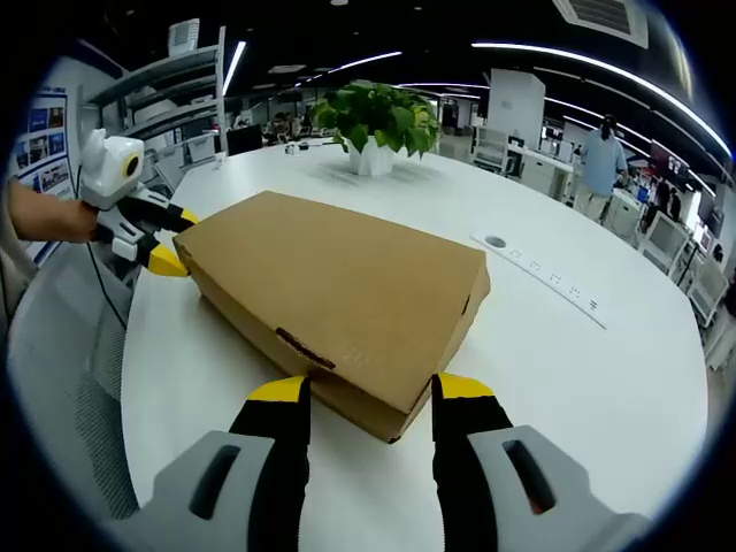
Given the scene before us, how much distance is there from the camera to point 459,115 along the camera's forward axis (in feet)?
15.944

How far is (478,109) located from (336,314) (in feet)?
20.730

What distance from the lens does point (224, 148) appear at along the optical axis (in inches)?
65.30

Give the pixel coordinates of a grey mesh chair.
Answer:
(69, 381)

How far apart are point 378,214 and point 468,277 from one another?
332 millimetres

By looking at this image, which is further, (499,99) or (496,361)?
(499,99)

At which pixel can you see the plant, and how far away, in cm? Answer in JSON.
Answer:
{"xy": [373, 122], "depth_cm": 55.0}

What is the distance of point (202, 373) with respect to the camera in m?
0.183

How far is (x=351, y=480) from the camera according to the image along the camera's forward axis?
12.4 centimetres

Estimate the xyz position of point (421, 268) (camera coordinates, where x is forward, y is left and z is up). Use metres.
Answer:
(0.159, -0.035, 0.002)

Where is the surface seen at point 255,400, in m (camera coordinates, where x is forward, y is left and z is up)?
(0.080, 0.045, -0.052)

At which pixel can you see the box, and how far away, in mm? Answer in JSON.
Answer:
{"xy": [346, 289], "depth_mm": 143}

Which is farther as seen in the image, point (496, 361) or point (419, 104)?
point (419, 104)

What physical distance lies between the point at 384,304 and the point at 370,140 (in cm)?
60.0

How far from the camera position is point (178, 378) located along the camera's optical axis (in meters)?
0.172

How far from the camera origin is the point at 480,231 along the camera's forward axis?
418mm

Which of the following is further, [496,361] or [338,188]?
[338,188]

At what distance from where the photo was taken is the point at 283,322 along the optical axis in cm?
12.1

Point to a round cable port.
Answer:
(496, 243)

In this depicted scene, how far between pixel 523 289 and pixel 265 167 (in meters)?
0.981

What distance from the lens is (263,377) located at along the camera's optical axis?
0.190 m
